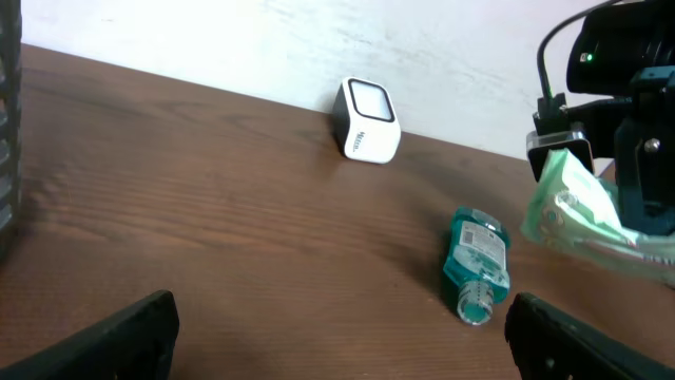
The forward distance from the fingertips along the tool axis to the white barcode scanner is 16.1 inches.
To line the gripper up with the white barcode scanner, it needs to move 1.5 inches to the right.
